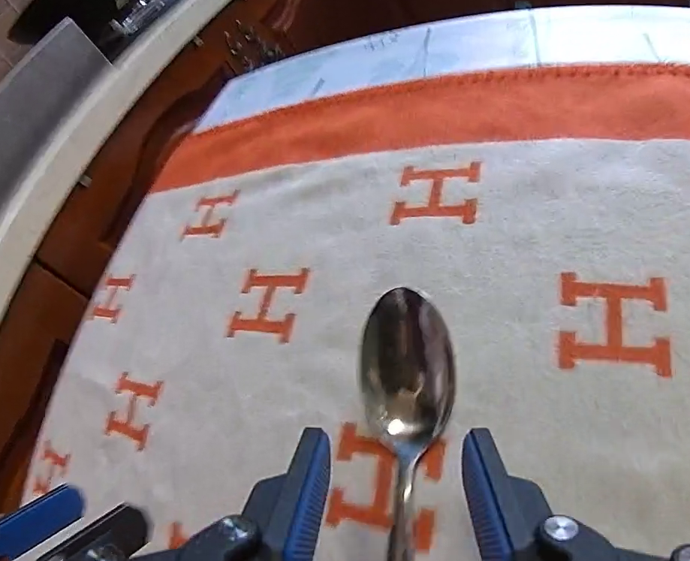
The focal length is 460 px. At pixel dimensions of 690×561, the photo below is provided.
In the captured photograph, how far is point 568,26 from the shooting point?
0.284 metres

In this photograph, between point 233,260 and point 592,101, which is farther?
point 233,260

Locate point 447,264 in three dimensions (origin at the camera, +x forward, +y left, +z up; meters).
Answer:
(0.210, -0.047, 0.008)

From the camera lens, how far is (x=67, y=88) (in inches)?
16.10

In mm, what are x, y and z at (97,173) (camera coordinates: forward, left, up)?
(416, 257, 114)

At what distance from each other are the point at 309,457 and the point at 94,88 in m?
0.499

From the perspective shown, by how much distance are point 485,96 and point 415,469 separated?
8.84 inches

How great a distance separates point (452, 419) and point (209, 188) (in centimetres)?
26.9

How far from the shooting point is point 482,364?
6.90 inches

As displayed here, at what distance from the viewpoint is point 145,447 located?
9.33 inches

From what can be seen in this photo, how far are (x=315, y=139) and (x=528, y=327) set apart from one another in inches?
8.29

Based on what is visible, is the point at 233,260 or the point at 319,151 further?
the point at 319,151

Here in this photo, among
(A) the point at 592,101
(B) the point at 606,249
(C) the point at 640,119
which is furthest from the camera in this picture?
(A) the point at 592,101

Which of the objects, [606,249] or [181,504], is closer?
[606,249]

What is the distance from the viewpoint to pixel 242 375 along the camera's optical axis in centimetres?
23.1

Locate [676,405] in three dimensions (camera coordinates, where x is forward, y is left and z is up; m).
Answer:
(0.129, -0.118, -0.043)

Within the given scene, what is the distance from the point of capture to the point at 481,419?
6.42 inches

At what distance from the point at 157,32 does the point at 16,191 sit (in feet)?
0.763

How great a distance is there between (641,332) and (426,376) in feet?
0.286

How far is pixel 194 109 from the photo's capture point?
526 millimetres

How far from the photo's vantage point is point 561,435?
0.145m

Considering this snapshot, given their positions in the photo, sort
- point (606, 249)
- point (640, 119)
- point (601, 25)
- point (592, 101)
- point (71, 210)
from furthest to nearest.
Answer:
point (71, 210)
point (601, 25)
point (592, 101)
point (640, 119)
point (606, 249)

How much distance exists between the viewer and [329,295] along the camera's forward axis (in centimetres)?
23.2
